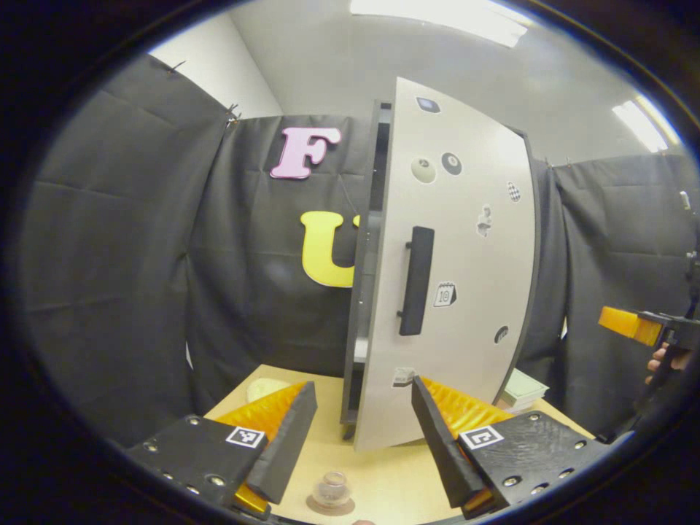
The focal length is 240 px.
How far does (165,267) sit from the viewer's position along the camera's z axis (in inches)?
29.62

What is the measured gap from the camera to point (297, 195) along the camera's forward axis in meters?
0.99

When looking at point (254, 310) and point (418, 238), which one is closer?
point (418, 238)

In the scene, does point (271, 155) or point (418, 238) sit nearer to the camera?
point (418, 238)

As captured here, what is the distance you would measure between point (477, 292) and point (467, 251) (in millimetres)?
100

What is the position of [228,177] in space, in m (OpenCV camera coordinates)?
(-0.607, -0.476, 0.975)

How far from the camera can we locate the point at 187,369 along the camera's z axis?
80.7 centimetres

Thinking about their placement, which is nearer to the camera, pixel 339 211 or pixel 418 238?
pixel 418 238

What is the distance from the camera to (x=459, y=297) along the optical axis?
411 millimetres

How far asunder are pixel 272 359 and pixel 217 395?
1.535ft

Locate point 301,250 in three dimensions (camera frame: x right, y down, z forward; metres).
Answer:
(-0.202, -0.057, 0.955)

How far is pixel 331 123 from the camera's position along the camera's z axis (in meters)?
1.03

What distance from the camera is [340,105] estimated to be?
174.7 cm

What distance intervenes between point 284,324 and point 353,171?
82.8 cm

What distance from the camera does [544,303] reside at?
0.75 m

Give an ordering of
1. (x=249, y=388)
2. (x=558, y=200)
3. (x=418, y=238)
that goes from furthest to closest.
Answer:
(x=558, y=200) → (x=249, y=388) → (x=418, y=238)

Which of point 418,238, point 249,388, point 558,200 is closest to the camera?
point 418,238

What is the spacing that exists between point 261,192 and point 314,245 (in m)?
0.40

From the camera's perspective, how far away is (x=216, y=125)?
921 millimetres

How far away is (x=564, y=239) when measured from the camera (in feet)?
2.52

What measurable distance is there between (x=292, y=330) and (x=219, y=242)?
0.55 m

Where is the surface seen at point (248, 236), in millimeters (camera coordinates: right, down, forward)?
(-455, -132, 966)

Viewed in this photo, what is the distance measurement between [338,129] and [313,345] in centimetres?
118.7
